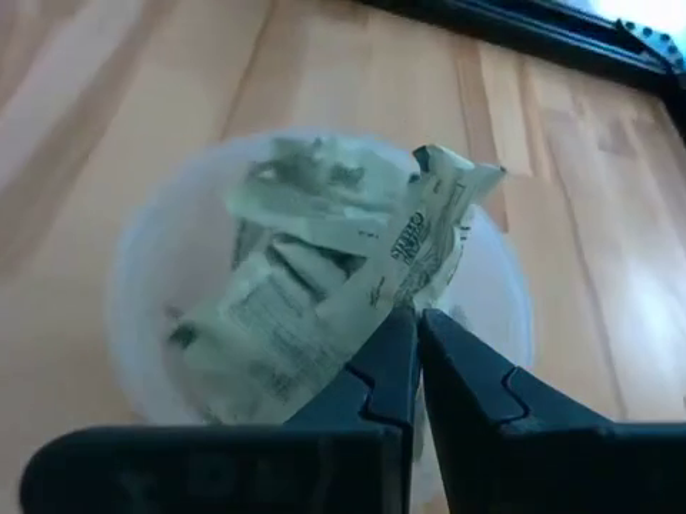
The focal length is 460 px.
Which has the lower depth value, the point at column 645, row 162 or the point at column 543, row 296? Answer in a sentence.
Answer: Of the point at column 645, row 162 and the point at column 543, row 296, the lower depth value goes to the point at column 543, row 296.
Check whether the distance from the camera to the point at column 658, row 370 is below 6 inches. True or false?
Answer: False.
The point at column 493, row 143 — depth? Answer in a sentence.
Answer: Relative to the camera, the point at column 493, row 143 sits at a depth of 11.9 inches.
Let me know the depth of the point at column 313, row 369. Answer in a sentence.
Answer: The estimated depth of the point at column 313, row 369 from the camera is 4.2 inches.
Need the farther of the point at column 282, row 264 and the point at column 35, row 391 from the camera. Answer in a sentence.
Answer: Seen from the camera, of the point at column 282, row 264 and the point at column 35, row 391 the further one is the point at column 35, row 391.
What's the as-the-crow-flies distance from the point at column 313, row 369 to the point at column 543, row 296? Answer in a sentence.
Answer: From the point at column 313, row 369 to the point at column 543, row 296 it is 6.9 inches.
